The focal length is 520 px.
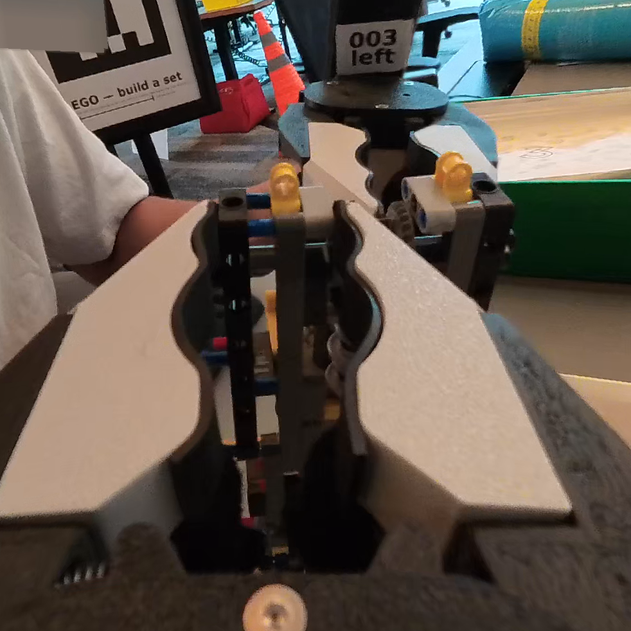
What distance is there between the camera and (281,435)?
0.566 feet

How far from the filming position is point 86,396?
0.077m

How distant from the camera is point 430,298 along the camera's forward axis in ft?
0.325

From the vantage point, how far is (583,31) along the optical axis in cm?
85.7

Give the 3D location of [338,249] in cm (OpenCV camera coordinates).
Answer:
(0.5, -1.8, 13.1)

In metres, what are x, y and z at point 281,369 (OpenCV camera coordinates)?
(-0.011, 0.015, 0.156)

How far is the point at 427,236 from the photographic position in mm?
145

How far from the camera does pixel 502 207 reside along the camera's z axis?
13.9 centimetres

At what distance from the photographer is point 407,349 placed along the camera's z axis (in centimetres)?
8.9

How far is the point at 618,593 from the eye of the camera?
2.39 inches

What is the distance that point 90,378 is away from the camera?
8.0cm

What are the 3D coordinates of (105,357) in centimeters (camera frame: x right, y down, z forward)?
(-3.5, 0.6, 8.3)
